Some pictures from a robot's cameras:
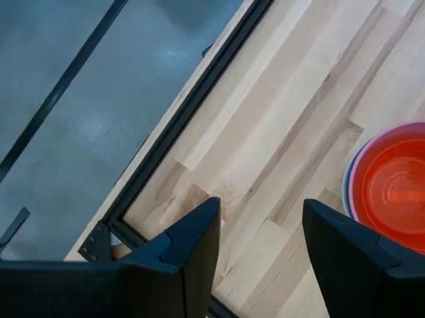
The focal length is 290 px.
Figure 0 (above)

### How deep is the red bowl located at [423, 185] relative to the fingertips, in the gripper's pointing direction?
8.5 inches

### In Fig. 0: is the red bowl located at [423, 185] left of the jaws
no

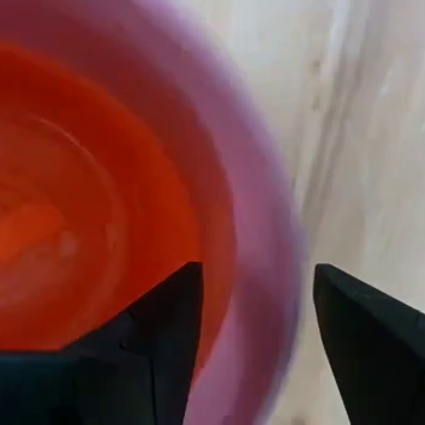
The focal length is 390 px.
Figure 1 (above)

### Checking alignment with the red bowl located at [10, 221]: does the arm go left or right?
left

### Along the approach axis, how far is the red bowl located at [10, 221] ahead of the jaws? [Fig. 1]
2.2 inches

